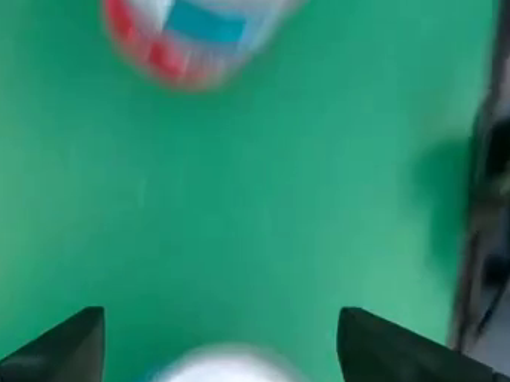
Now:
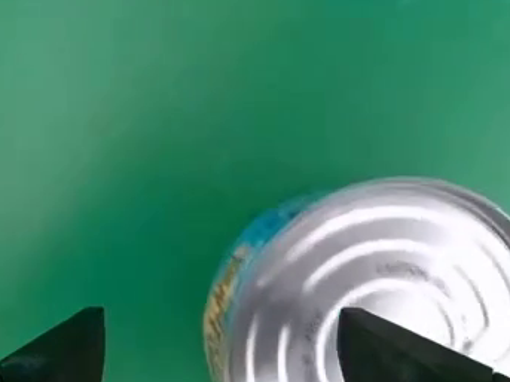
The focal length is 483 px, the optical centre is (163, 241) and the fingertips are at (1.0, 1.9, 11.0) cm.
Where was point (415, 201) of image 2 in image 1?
[240, 365]
